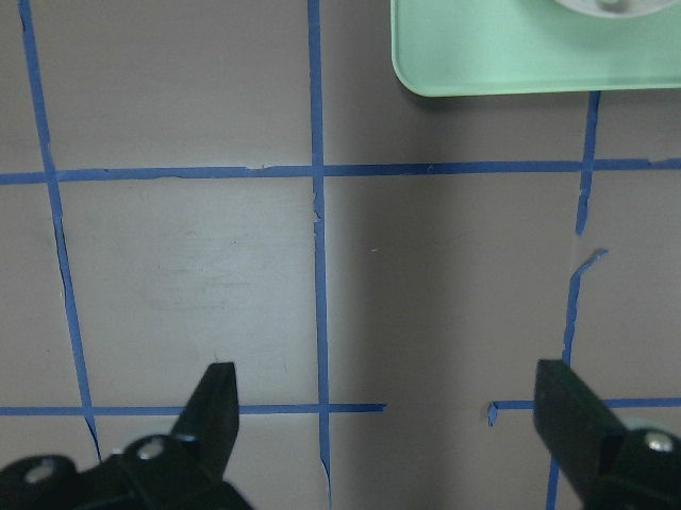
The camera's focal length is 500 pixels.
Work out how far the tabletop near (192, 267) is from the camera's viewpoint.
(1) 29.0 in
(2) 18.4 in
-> 2
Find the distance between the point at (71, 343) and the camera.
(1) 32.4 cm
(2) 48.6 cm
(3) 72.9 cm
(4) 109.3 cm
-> 2
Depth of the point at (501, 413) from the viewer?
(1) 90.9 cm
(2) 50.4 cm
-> 2
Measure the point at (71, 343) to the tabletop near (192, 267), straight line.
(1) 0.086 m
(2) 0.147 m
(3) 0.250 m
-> 2
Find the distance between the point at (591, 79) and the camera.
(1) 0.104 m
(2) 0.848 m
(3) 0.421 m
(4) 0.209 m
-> 3
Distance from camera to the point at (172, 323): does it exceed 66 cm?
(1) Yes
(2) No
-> 2
